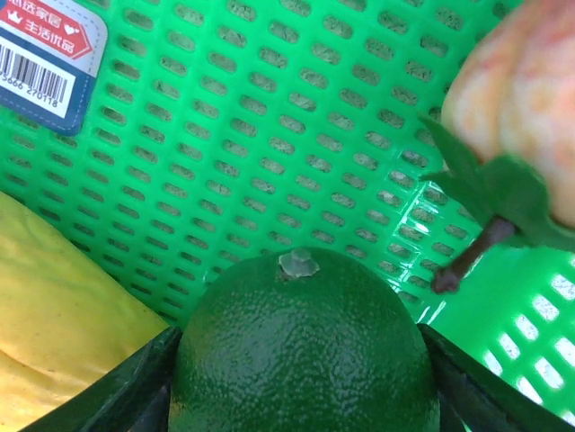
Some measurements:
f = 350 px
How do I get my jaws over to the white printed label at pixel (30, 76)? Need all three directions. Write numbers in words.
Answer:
left: eight centimetres; up: six centimetres; forward: five centimetres
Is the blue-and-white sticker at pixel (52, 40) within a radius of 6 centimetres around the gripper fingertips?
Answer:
no
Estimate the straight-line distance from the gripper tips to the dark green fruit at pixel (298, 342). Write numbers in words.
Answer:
three centimetres
